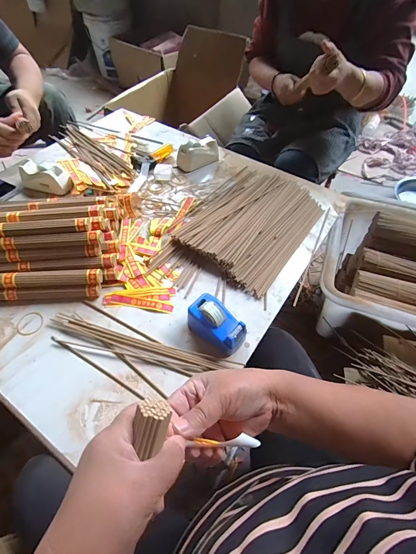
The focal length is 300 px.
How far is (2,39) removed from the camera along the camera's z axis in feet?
2.733

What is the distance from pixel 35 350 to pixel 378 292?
32.40 inches

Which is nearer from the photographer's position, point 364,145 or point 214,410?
point 214,410

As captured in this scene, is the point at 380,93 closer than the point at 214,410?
No

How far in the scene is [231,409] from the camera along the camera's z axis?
0.875 ft

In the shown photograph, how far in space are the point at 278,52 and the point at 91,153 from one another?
629 millimetres

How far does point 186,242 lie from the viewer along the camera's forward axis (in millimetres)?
601

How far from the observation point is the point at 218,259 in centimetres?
58.6

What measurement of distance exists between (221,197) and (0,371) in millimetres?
566

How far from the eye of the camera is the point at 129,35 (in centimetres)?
186.5

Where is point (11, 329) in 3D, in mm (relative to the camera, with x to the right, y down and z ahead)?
(-344, 91, 516)

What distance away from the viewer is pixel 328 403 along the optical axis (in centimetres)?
29.9

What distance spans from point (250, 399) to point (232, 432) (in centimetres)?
4.3

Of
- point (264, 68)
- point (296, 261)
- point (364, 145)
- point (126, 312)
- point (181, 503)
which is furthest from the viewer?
point (364, 145)

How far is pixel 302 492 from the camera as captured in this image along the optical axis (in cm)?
23.7

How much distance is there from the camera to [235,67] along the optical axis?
3.686ft

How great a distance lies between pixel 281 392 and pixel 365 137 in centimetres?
178.3

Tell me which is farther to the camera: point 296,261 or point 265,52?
point 265,52

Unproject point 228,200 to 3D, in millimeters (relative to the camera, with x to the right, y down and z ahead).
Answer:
(47, -177, 686)

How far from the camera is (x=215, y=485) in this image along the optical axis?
730 mm

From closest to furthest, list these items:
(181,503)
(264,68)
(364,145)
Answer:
(181,503), (264,68), (364,145)

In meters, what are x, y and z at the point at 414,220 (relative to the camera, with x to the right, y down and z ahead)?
(0.614, -0.169, 0.879)

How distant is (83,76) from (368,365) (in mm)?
2440
